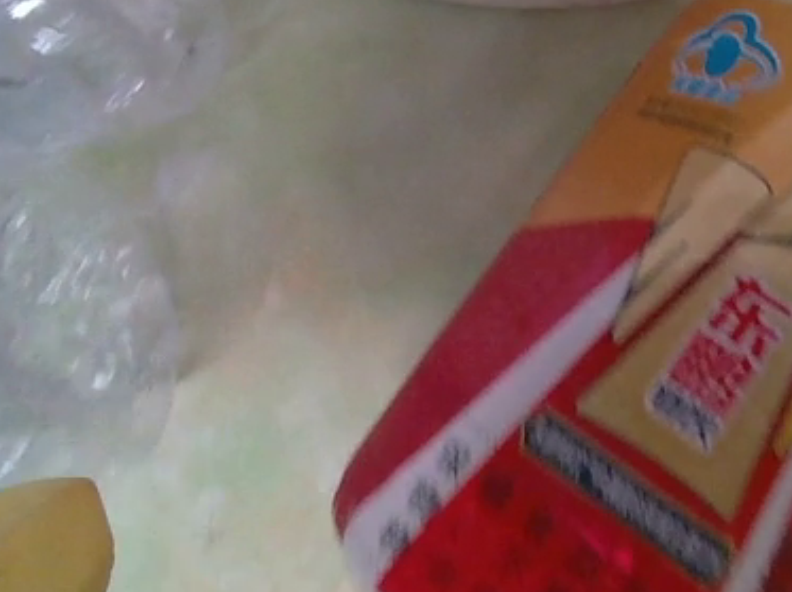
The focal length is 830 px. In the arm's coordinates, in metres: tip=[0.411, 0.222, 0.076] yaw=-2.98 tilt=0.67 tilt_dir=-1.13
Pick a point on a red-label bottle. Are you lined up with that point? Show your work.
Red-label bottle: pixel (689, 380)
Going straight down, the gripper lands at: (522, 508)
Error right in the image ≈ 0.020 m
Error up in the image ≈ 0.014 m
Image right, in the arm's axes = (cos(yaw), sin(yaw)) = (cos(-2.98), sin(-2.98)) = (-0.987, -0.161)
Image up, in the arm's axes = (-sin(yaw), cos(yaw)) = (0.161, -0.987)
Move = error right × image right + error up × image up = 0.020 × (-0.987, -0.161) + 0.014 × (0.161, -0.987) = (-0.017, -0.017) m
Target = tip + move = (0.411, 0.222) + (-0.017, -0.017) = (0.394, 0.205) m
Length of the move = √((-0.017)² + (-0.017)²) = 0.024 m
Lined up (within 0.02 m)? 0.024 ≥ 0.02, so no
